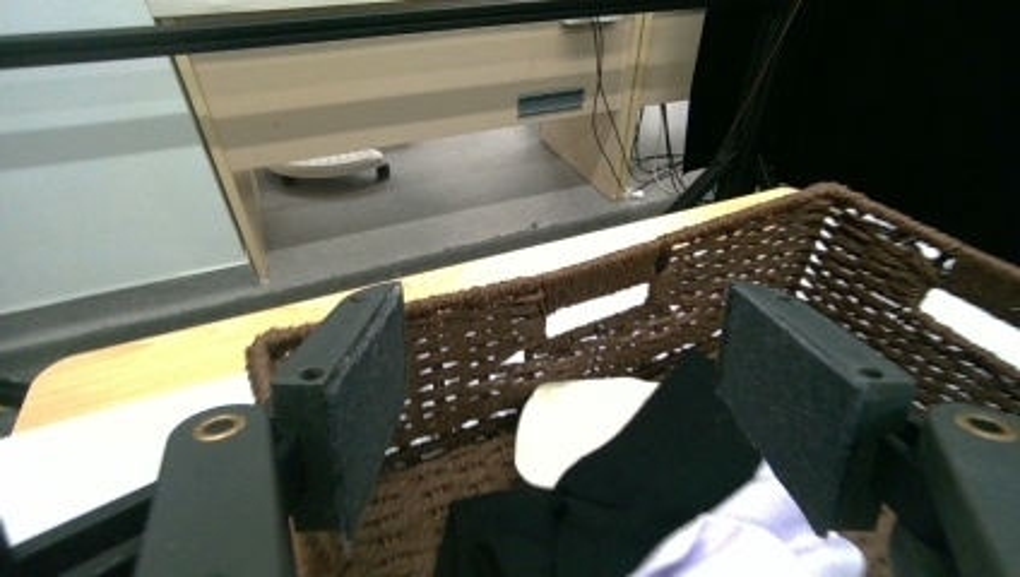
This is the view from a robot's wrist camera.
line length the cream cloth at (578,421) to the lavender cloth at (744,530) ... 4.1 in
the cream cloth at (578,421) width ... 1.9 in
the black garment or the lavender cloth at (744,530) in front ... the lavender cloth
